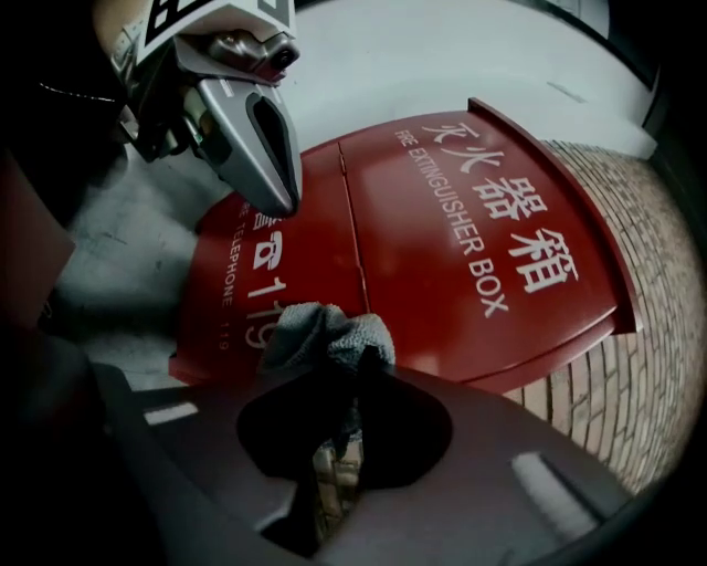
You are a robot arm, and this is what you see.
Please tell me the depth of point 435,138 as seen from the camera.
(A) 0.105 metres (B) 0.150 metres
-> B
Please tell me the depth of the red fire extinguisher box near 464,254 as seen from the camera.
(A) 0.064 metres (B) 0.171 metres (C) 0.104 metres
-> C
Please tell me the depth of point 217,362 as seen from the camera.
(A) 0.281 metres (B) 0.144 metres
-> B
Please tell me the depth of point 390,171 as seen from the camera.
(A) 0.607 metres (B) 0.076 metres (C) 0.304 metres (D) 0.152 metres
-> D
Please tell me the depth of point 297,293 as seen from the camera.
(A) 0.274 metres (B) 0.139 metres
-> B
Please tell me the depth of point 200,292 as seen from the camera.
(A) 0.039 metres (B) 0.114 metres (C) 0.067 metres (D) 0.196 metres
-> D
